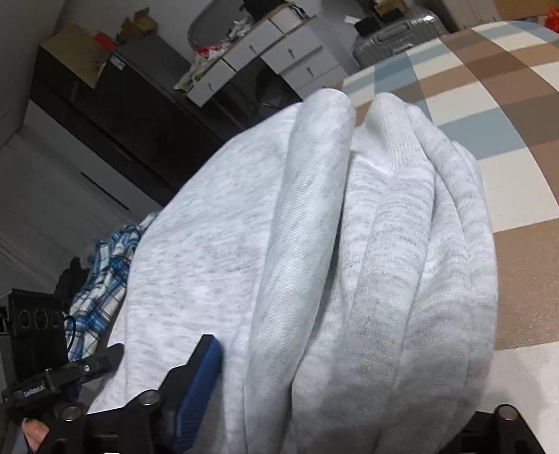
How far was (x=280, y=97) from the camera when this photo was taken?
1.649m

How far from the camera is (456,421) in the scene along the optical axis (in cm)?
5.1

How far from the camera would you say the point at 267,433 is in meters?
0.081

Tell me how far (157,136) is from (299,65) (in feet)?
3.685

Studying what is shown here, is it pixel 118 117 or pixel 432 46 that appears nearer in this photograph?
pixel 432 46

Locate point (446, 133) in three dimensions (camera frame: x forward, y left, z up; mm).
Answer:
(183, -125, 76)

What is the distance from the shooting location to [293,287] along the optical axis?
3.72 inches

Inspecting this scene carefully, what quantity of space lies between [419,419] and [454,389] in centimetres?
1.3

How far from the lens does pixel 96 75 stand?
1612 mm

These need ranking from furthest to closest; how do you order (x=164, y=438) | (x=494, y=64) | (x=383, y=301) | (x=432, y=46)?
1. (x=432, y=46)
2. (x=494, y=64)
3. (x=383, y=301)
4. (x=164, y=438)

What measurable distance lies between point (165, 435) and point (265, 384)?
0.038m

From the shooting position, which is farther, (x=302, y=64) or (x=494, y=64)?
(x=302, y=64)

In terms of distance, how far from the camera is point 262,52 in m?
1.363

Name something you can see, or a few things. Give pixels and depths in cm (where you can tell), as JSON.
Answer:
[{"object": "blue plaid cloth", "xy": [104, 279], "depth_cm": 39.9}, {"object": "garment", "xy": [365, 270]}]

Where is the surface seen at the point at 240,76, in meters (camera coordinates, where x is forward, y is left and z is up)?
(1.790, 0.271, 1.060)

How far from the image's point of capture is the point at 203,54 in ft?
5.016

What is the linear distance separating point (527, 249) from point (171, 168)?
7.496ft

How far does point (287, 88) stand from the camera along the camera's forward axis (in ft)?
5.230
